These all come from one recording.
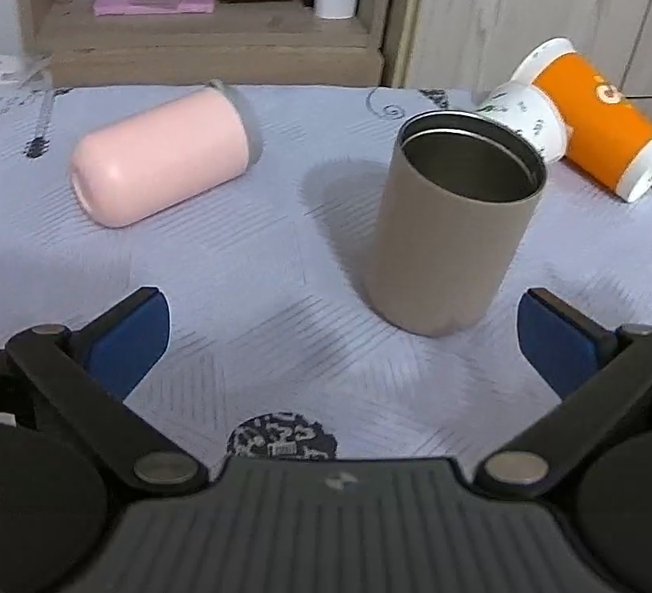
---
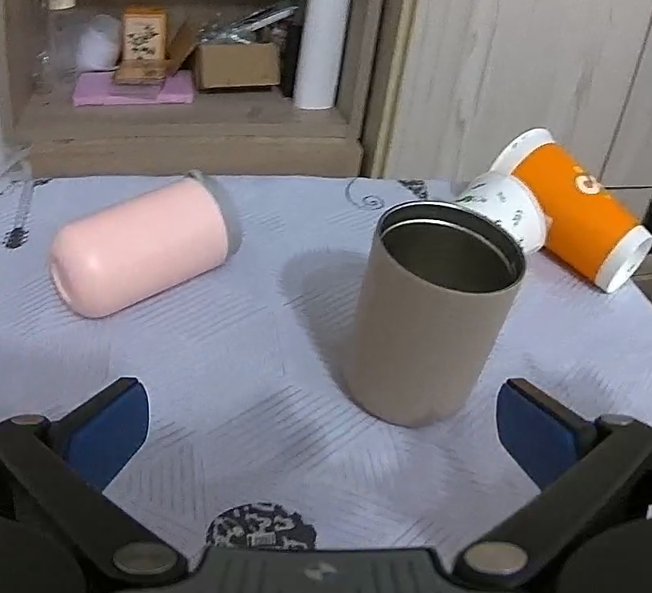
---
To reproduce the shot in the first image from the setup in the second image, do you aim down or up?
down

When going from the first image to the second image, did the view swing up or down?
up

